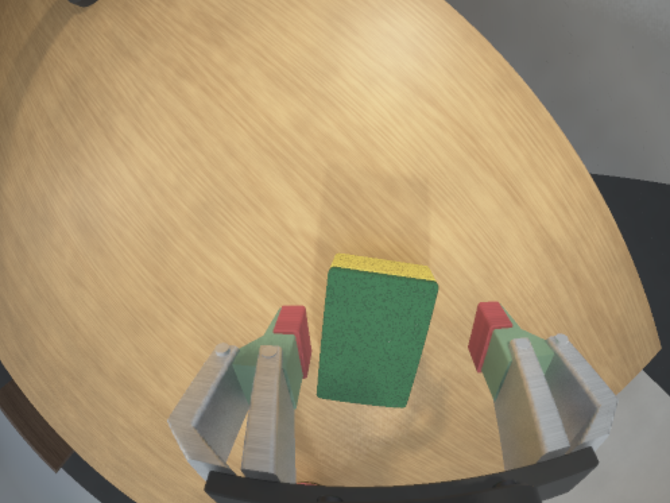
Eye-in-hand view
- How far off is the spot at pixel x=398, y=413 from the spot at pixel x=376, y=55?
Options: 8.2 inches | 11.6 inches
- 11.6 inches
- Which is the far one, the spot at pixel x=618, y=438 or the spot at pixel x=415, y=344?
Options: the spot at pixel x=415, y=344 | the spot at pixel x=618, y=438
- the spot at pixel x=618, y=438
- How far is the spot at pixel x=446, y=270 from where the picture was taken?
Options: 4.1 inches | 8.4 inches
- 8.4 inches
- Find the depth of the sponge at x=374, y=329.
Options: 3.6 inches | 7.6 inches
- 7.6 inches
